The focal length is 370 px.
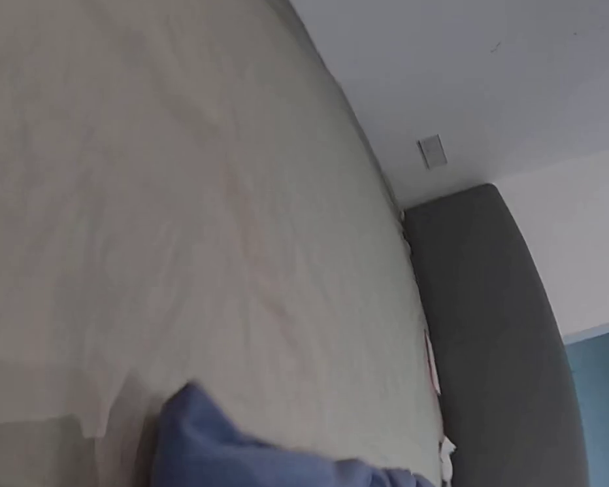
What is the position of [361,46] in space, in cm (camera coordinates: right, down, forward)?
(22.7, -71.7, 124.7)

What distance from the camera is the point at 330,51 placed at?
1.257 meters

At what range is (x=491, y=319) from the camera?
1278 mm

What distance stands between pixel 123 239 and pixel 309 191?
1.020 ft

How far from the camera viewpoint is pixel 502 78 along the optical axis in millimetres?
1314

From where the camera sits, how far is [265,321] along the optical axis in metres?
0.235

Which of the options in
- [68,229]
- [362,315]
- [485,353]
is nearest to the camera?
[68,229]

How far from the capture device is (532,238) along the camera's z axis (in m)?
1.456

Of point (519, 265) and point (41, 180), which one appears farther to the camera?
point (519, 265)

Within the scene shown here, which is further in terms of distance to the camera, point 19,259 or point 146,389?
point 146,389

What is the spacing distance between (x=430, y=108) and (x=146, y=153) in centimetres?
148.5

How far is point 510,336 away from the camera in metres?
1.210

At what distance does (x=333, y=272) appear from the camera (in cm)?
41.8

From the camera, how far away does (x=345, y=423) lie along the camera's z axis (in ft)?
1.016

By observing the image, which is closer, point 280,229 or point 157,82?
point 157,82

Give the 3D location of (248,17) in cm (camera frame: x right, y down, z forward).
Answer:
(-7.4, -38.5, 55.9)

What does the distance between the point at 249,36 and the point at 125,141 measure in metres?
0.412

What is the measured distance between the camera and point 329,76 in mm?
1243

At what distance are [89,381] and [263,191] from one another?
0.228 m

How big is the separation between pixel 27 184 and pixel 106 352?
0.231ft

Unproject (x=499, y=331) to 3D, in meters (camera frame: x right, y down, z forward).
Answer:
(0.727, 0.279, 1.239)

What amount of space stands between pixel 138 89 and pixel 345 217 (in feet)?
1.377

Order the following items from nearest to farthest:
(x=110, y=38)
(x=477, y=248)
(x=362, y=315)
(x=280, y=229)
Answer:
(x=110, y=38), (x=280, y=229), (x=362, y=315), (x=477, y=248)
